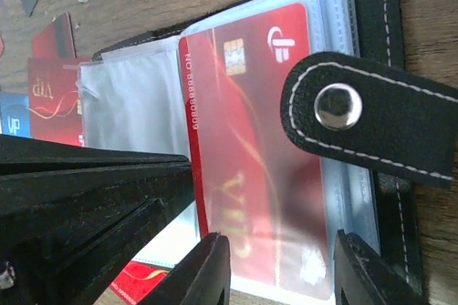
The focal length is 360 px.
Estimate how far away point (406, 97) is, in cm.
7.2
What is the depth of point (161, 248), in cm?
15.7
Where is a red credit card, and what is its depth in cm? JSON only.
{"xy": [257, 185], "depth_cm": 11.1}
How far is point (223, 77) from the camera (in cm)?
11.6
